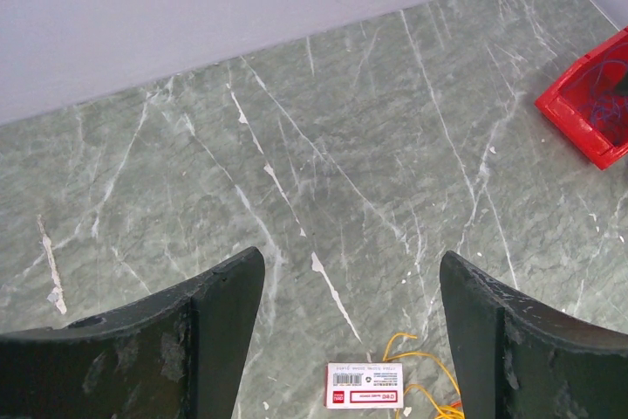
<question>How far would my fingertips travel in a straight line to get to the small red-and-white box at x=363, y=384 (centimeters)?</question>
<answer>About 23.2 cm from the small red-and-white box at x=363, y=384.</answer>
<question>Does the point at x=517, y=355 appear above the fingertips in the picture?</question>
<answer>No.</answer>
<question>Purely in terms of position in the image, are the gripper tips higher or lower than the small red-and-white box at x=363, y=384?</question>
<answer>The gripper tips are higher in the image.</answer>
